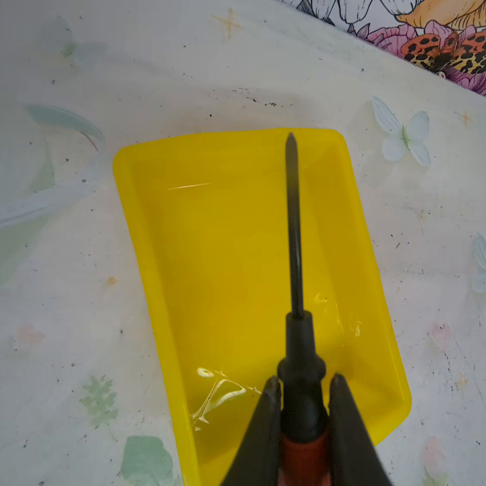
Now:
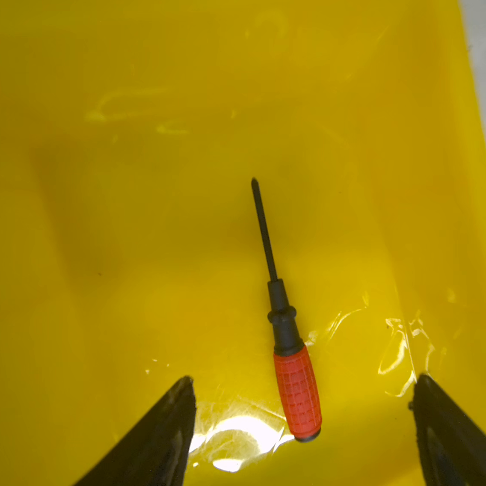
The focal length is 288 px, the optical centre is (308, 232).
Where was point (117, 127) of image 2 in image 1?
[188, 185]
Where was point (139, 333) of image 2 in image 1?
[191, 296]
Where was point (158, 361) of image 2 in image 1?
[200, 313]
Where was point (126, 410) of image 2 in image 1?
[180, 341]
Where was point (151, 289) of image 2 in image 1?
[199, 271]
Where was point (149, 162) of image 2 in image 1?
[202, 204]
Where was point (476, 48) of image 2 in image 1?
[365, 155]
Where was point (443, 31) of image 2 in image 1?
[341, 159]
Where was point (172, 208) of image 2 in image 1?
[212, 228]
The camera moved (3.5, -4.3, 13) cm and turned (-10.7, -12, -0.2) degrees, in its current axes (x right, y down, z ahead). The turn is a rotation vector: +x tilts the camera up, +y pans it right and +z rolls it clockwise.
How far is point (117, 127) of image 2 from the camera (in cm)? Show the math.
Same point in image 1: (188, 185)
Lens distortion: small, but non-square pixels can throw off triangulation
Depth ≈ 13.0 cm
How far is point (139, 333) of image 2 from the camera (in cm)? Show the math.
Same point in image 1: (191, 296)
Lens distortion: small, but non-square pixels can throw off triangulation
Depth ≈ 13.9 cm
